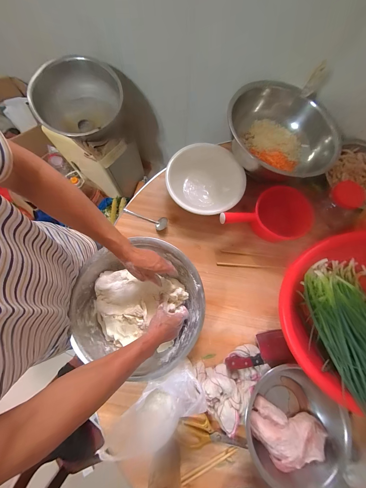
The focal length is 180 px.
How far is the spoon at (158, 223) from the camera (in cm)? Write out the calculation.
Edges: (123, 210), (167, 221)
Real size across the view: about 16.7 cm
Size in the image = sqrt((167 - 123)^2 + (221 - 210)^2) = 45 px
Distance = focal length * real size / size in the image = 180 * 16.7 / 45 = 66.8 cm
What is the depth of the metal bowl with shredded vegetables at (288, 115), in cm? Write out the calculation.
Edges: (229, 130), (339, 130)
Real size across the view: about 38.2 cm
Size in the image = 339 - 229 = 110 px
Distance = focal length * real size / size in the image = 180 * 38.2 / 110 = 62.5 cm
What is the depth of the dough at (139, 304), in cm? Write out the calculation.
Edges: (95, 300), (187, 299)
Real size across the view: about 27.4 cm
Size in the image = sqrt((187 - 95)^2 + (300 - 299)^2) = 92 px
Distance = focal length * real size / size in the image = 180 * 27.4 / 92 = 53.6 cm
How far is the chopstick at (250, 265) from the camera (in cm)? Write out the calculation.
Edges: (216, 263), (277, 267)
Real size across the view: about 21.3 cm
Size in the image = sqrt((277 - 216)^2 + (267 - 263)^2) = 61 px
Distance = focal length * real size / size in the image = 180 * 21.3 / 61 = 62.9 cm
